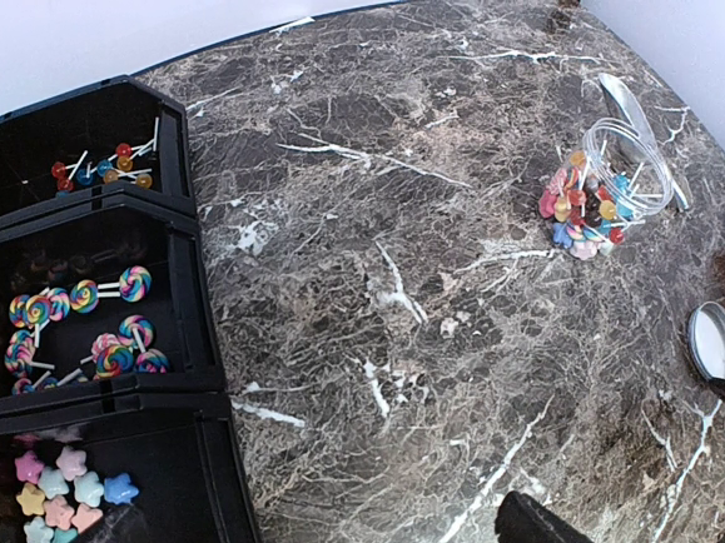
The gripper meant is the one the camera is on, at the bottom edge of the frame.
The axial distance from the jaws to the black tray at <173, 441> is 0.137 m.
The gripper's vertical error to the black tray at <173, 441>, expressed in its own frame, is 0.100 m down.
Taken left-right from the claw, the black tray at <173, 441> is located 0.095 m to the left.
